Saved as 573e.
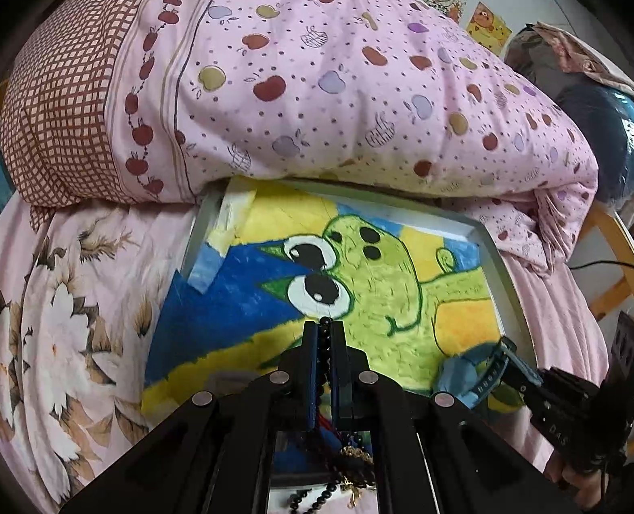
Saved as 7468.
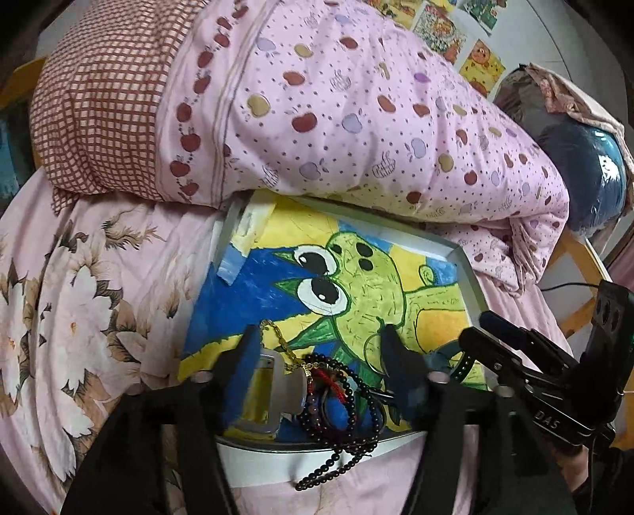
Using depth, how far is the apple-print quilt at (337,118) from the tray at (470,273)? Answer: 304 mm
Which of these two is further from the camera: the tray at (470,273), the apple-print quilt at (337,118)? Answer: the tray
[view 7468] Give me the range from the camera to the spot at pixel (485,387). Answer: 236 mm
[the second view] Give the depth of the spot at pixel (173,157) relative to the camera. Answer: 162 mm
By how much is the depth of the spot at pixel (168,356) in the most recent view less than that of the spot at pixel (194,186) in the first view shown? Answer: 29 mm
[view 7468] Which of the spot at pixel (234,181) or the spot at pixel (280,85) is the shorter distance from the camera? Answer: the spot at pixel (280,85)
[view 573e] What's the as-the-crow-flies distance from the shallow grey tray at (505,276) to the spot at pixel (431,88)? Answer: 246 mm
